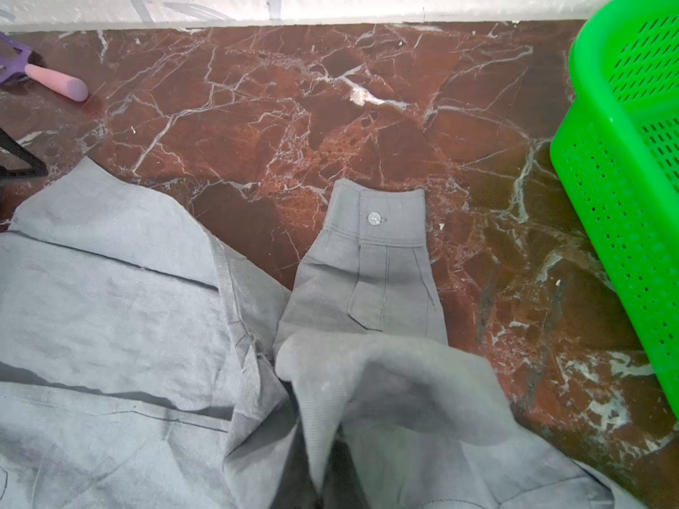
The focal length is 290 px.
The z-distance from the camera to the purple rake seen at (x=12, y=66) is 37.0 cm.
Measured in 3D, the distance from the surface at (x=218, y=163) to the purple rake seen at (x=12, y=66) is 36.8 cm.
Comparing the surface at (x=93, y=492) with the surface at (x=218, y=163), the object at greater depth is the surface at (x=218, y=163).
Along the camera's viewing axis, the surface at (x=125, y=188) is 29.6 cm out.
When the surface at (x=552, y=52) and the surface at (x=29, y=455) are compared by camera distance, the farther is the surface at (x=552, y=52).
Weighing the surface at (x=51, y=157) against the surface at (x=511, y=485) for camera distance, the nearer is the surface at (x=511, y=485).
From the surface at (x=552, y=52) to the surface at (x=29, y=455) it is 62.5 cm.
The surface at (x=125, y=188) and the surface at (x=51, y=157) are 14.6 cm apart.
